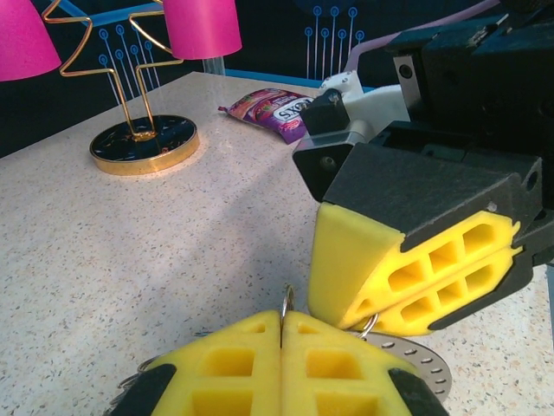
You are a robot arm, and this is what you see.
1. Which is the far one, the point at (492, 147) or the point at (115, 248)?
The point at (115, 248)
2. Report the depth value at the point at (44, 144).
0.540 m
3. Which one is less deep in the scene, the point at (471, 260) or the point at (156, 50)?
The point at (471, 260)
